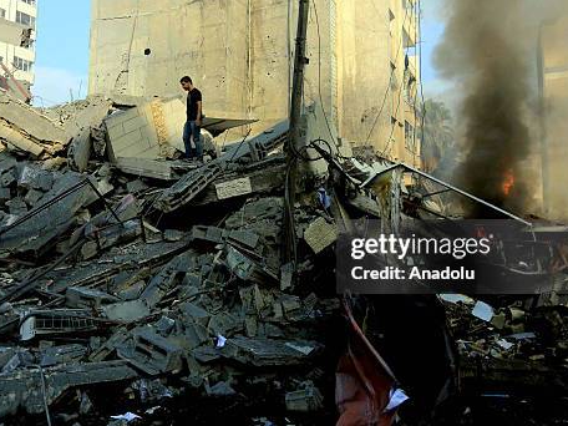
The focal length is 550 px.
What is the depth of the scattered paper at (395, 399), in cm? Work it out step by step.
Endpoints: (384, 410), (405, 393)
Real size: about 19.4 cm
Apparent size = sqrt((405 - 384)^2 + (410 - 393)^2) = 27 px
Distance from the camera = focal length * real size / apparent size = 550 * 19.4 / 27 = 395.2 cm
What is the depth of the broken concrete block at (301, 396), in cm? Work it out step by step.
Endpoints: (284, 398), (323, 398)
Real size: about 35.1 cm
Apparent size = 323 - 284 = 39 px
Distance from the camera = focal length * real size / apparent size = 550 * 35.1 / 39 = 495.0 cm
